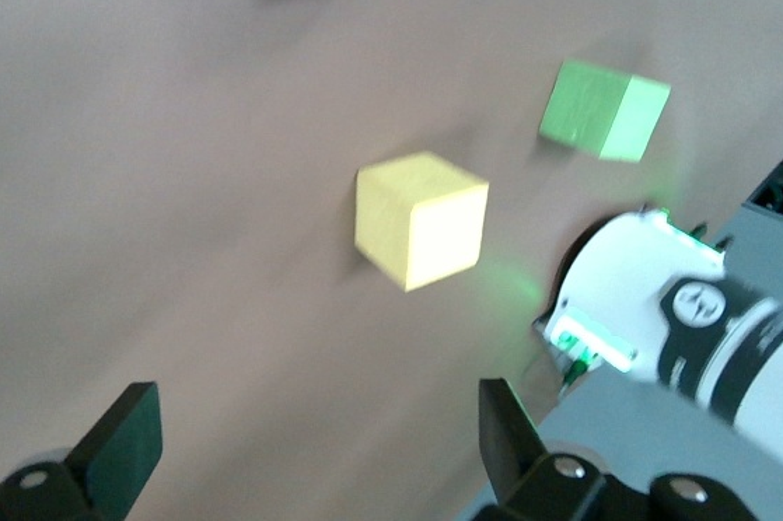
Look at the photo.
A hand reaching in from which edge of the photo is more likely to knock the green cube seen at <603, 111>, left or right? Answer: Right.
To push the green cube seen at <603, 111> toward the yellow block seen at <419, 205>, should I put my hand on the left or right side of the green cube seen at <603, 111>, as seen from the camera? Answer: Right.
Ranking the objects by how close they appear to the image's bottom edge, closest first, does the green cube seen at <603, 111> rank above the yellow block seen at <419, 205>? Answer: No.
